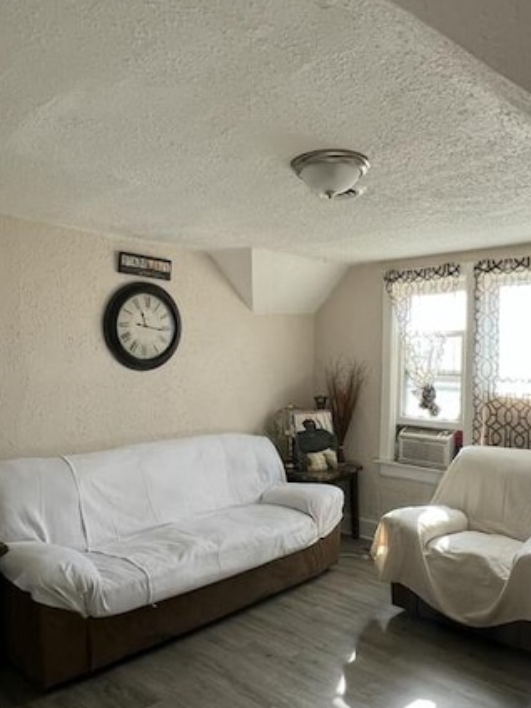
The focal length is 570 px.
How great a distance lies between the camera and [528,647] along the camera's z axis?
271cm

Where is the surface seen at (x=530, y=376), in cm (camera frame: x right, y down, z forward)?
(175, 15, 370)

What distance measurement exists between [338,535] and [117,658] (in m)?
1.75

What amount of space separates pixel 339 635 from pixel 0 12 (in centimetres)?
297

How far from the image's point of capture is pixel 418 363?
14.3ft

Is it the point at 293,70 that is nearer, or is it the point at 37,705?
the point at 293,70

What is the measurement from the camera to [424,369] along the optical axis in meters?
4.32

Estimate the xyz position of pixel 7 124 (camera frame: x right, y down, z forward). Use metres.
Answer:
(-0.87, -0.78, 2.00)

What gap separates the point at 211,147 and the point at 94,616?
6.67ft

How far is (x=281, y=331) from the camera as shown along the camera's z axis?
4.78 m

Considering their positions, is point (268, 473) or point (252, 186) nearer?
point (252, 186)

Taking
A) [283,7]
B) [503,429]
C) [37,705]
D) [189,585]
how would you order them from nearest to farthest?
[283,7]
[37,705]
[189,585]
[503,429]

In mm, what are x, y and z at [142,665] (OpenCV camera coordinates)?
(-571, 1470, 2697)

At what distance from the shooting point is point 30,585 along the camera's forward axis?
2.50 m

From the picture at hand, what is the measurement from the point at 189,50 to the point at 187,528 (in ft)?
8.48

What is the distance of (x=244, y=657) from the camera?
2766 millimetres

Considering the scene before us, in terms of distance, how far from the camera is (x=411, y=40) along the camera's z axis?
4.65 ft

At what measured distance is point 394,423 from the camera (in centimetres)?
450

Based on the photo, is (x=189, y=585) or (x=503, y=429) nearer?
(x=189, y=585)

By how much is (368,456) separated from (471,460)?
123 cm

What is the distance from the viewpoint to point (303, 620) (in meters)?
3.16

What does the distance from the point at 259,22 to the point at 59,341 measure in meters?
2.51

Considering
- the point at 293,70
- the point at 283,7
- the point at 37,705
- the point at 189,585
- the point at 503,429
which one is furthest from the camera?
the point at 503,429
